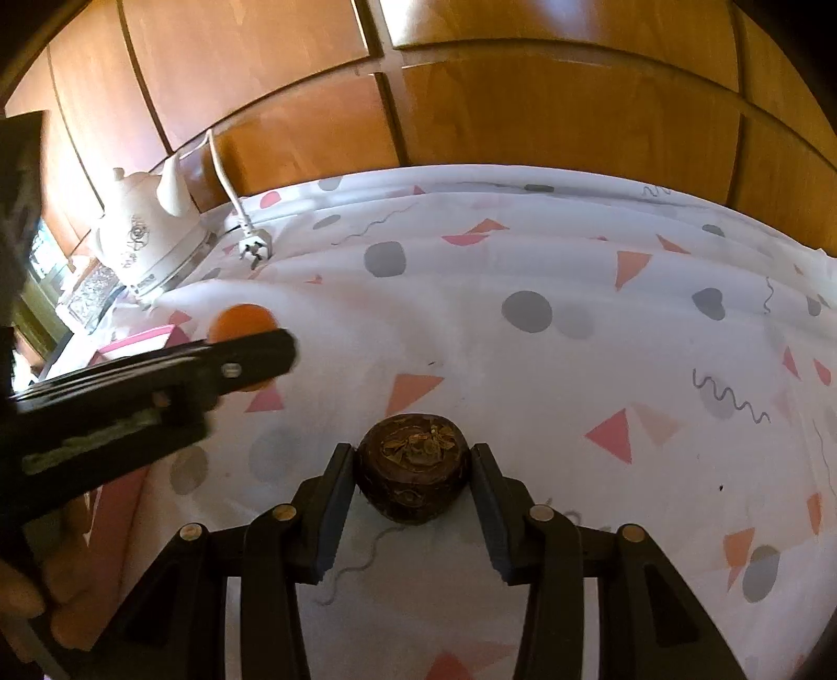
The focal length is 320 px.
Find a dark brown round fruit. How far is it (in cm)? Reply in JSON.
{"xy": [414, 459], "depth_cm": 10.7}
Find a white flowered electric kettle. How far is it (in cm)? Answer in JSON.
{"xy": [152, 230], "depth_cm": 26.9}
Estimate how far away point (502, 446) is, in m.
0.13
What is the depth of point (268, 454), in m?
0.15
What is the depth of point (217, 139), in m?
0.30
